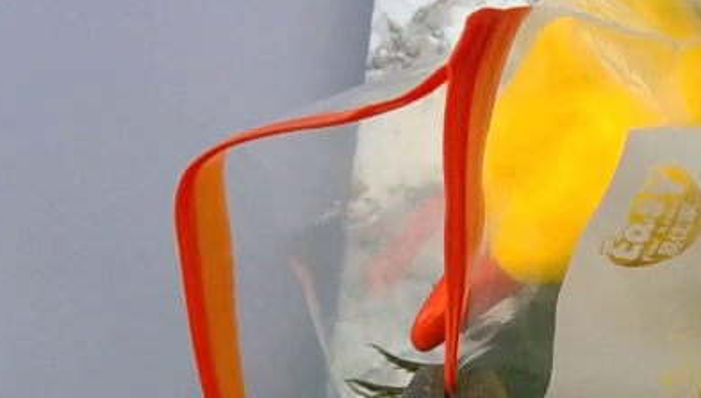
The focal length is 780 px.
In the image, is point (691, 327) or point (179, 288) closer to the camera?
point (691, 327)

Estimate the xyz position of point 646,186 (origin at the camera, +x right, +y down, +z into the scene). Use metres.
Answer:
(0.062, -0.003, 0.155)

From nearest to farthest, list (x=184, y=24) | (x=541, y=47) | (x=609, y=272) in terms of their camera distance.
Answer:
1. (x=609, y=272)
2. (x=541, y=47)
3. (x=184, y=24)

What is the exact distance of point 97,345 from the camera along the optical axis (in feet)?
2.369

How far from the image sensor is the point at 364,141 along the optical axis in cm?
75.3

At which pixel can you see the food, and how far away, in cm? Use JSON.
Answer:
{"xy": [569, 143], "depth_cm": 18.4}

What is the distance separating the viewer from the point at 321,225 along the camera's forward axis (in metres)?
0.798

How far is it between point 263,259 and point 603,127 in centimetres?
62.3

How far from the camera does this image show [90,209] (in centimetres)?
72.2

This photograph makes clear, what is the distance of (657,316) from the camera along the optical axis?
162 millimetres

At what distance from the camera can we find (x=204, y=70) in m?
0.760

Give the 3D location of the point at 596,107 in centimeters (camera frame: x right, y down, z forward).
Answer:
(5.8, -2.2, 17.8)

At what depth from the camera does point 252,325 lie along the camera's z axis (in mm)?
776

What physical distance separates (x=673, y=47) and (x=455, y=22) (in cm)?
46.4

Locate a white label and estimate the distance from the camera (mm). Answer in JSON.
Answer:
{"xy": [659, 284], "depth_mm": 160}

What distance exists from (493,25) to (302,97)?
632mm

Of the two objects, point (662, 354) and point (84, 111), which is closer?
point (662, 354)

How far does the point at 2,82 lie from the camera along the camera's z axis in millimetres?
700

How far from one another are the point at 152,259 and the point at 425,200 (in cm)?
26.8
